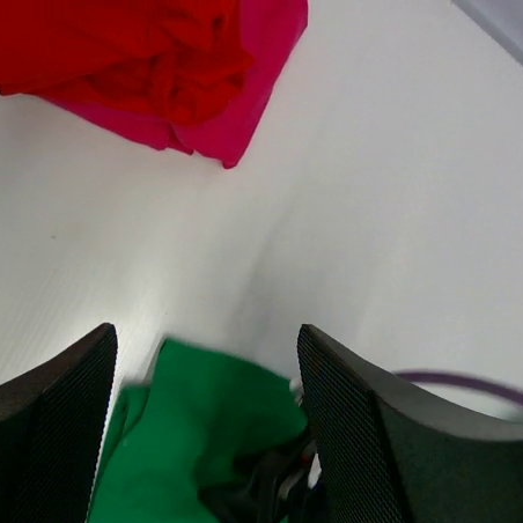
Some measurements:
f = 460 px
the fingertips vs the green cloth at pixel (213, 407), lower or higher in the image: Higher.
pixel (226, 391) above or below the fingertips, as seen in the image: Below.
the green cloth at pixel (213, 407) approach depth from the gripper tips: 8.8 cm.
